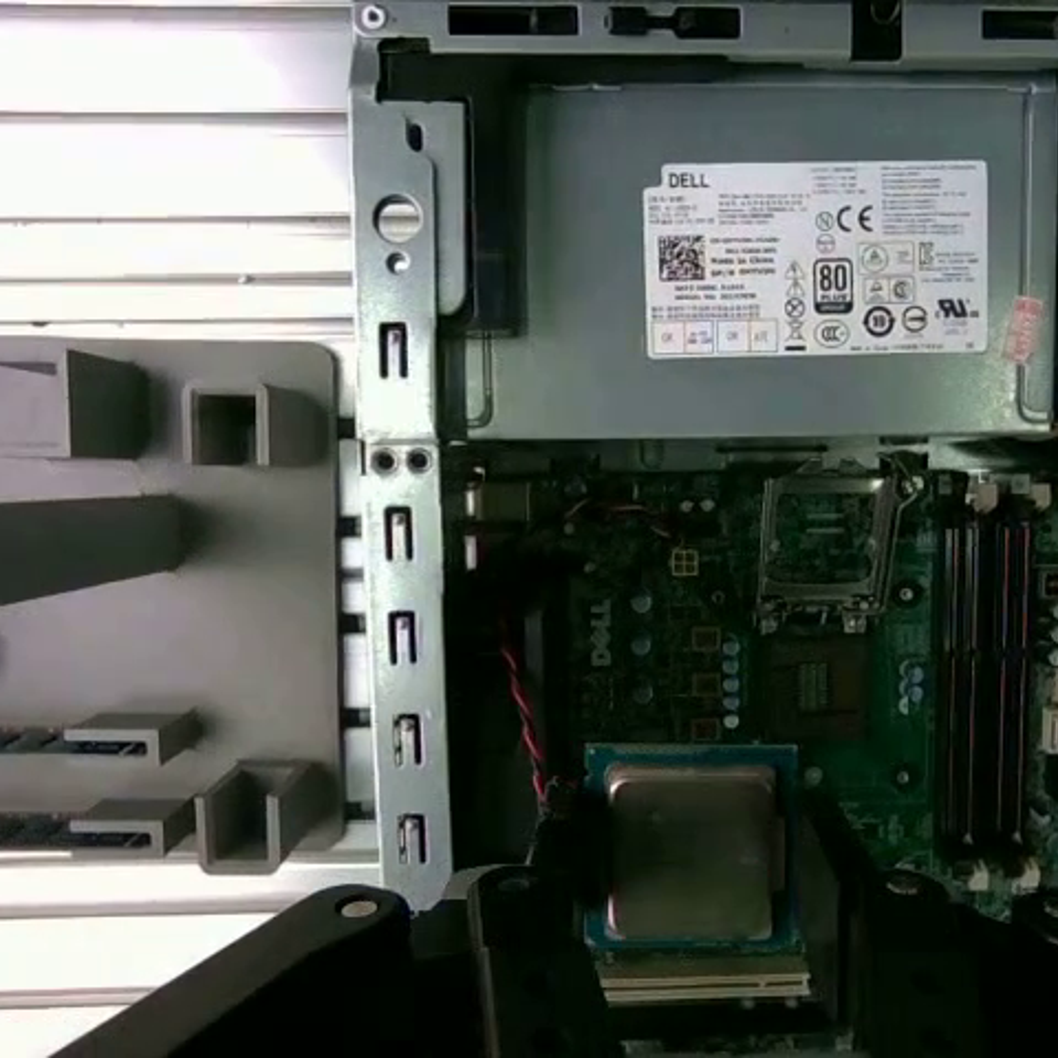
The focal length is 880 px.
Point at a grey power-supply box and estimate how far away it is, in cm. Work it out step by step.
Location: (574, 265)
Endpoints: (526, 261), (1055, 257)
Apparent span = sqrt((1055 - 526)**2 + (261 - 257)**2) = 529 px
True span ~ 12.0 cm
Distance = focal length * true span / apparent span = 880 * 12.0 / 529 = 20.0 cm
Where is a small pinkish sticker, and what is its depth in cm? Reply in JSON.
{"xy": [1023, 329], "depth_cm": 19.9}
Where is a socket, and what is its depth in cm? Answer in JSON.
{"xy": [834, 543], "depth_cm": 34.4}
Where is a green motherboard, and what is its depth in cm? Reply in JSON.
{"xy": [684, 660], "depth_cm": 34.6}
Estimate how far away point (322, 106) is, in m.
0.338
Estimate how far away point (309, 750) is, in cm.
35.6
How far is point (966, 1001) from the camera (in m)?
0.085
